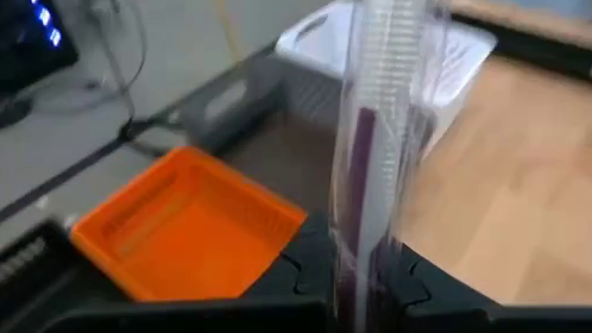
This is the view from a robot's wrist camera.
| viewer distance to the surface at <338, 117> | 0.404 metres. |
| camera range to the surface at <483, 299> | 0.061 metres. |
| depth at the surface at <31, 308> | 0.299 metres. |
